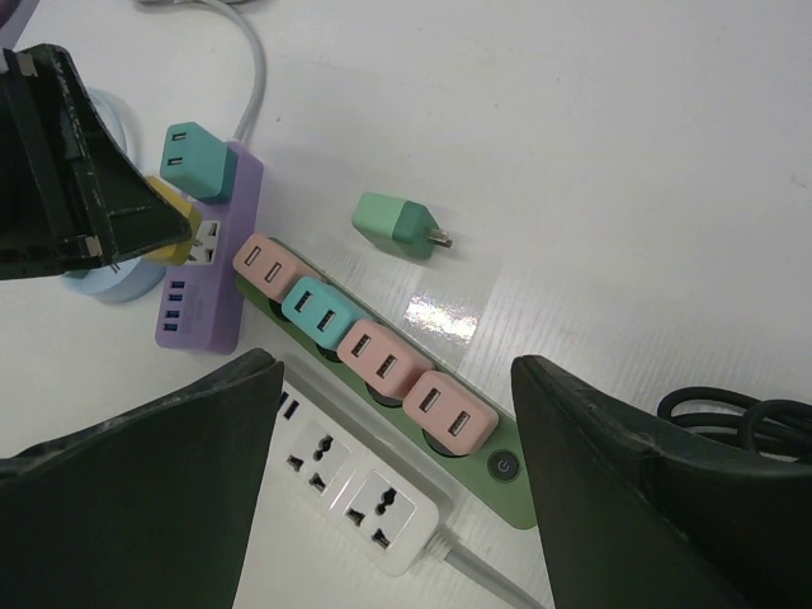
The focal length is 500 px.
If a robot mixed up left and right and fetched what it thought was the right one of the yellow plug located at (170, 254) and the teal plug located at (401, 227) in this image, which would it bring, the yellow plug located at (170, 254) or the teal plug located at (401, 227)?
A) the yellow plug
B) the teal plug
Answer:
A
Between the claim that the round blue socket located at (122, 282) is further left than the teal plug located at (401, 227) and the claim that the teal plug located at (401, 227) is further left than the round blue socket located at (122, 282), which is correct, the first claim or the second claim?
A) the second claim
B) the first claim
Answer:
B
